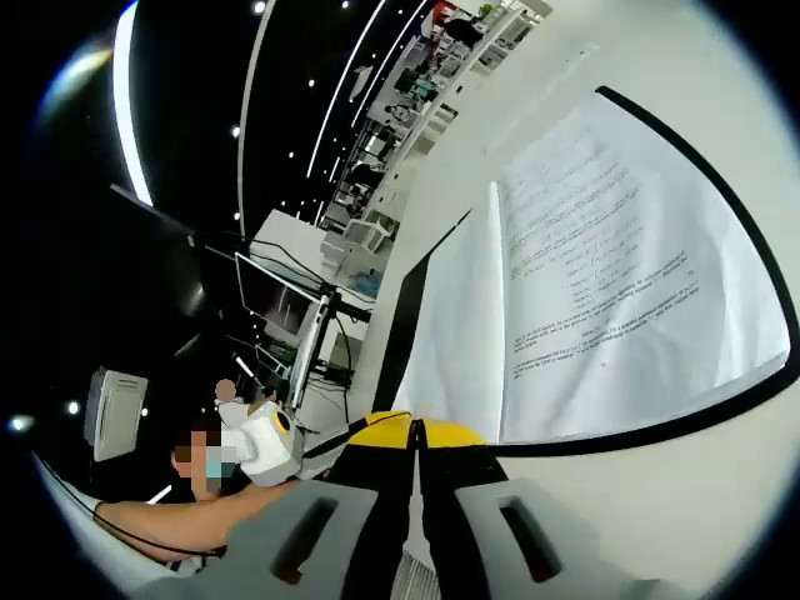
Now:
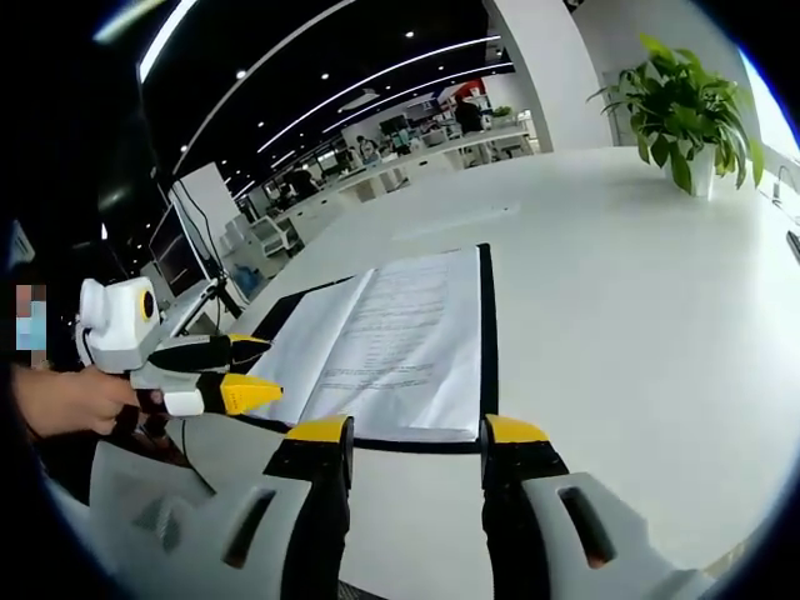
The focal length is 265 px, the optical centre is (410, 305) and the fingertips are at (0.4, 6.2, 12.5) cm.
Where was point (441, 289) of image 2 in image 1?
[602, 151]
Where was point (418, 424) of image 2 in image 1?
[725, 375]
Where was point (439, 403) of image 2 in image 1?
[737, 316]
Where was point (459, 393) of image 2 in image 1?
[752, 284]
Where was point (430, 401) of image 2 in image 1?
[725, 320]
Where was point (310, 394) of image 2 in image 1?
[503, 389]
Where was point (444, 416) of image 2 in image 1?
[754, 339]
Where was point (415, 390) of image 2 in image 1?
[687, 311]
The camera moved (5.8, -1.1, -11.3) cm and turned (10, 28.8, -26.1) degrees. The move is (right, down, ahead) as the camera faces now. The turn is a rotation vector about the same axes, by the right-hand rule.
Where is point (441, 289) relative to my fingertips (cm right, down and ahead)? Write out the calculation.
Same point in image 1: (602, 151)
Lens distortion: too large to triangulate
Depth ≈ 33.7 cm
Right of the camera = (x − centre x) × depth ÷ focal length = (441 − 410) × 33.7 ÷ 265 = 3.9 cm
Down from the camera = (y − centre y) × depth ÷ focal length = (289 − 305) × 33.7 ÷ 265 = -2.0 cm
Offset = (right, down, depth) − fingertips = (3.9, -2.0, 33.7) − (0.4, 6.2, 12.5) = (3.5, -8.2, 21.2) cm
Between the fingers? no
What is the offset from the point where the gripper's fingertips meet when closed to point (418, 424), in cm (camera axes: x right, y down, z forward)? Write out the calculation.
Same point in image 1: (725, 375)
Lens distortion: too large to triangulate
Depth ≈ 19.3 cm
Right of the camera ≈ 0.6 cm
Down from the camera ≈ 9.3 cm
Offset = (right, down, depth) − fingertips = (0.6, 9.3, 19.3) − (0.4, 6.2, 12.5) = (0.2, 3.1, 6.8) cm
Between the fingers? no
